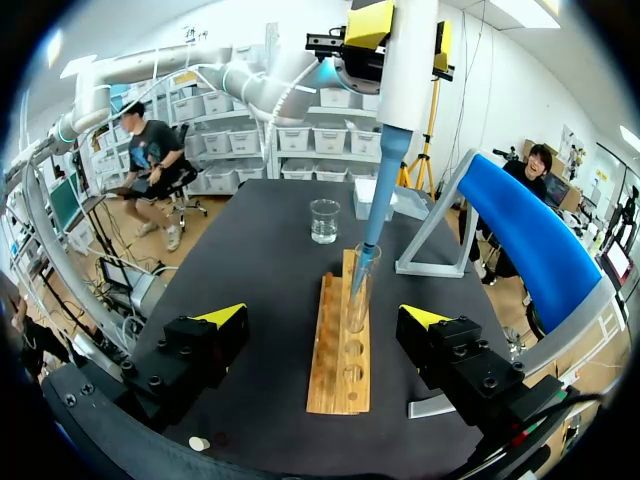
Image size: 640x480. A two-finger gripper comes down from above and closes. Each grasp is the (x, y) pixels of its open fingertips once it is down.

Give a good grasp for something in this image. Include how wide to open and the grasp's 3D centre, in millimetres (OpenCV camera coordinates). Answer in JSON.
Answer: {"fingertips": [[305, 217], [343, 218]], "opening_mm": 84, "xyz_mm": [1, -33, 466]}

